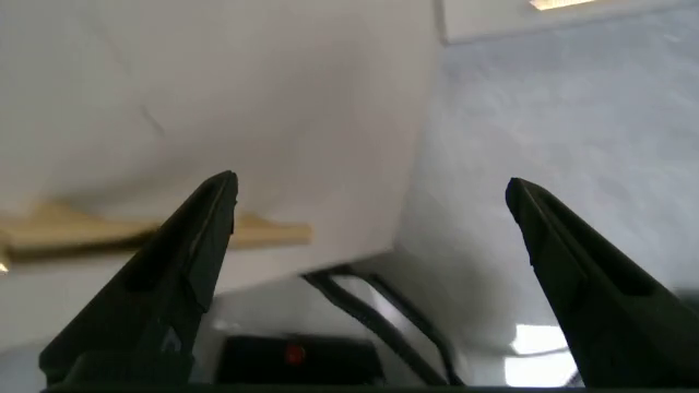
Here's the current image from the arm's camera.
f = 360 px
What's the range from the camera to the spot at pixel (516, 309)? Round it. Tell me briefly.

In camera coordinates, the spot at pixel (516, 309) has a depth of 67 centimeters.

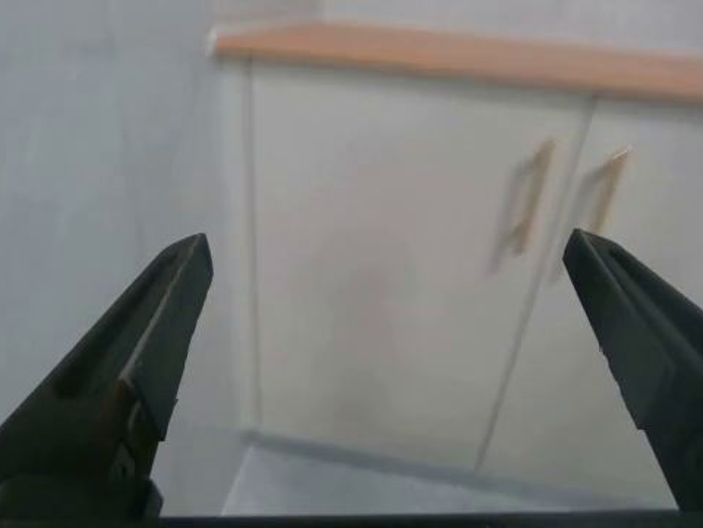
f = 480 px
What's the range from the camera to the spot at pixel (27, 50)? Round it. Tell me briefly.

In camera coordinates, the spot at pixel (27, 50) has a depth of 31 centimeters.

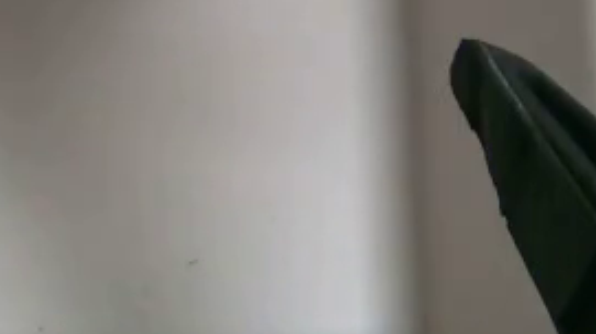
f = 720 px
What's the range from the camera to the spot at pixel (155, 64)? Round it. Tell me briefly.

In camera coordinates, the spot at pixel (155, 64) has a depth of 34 centimeters.

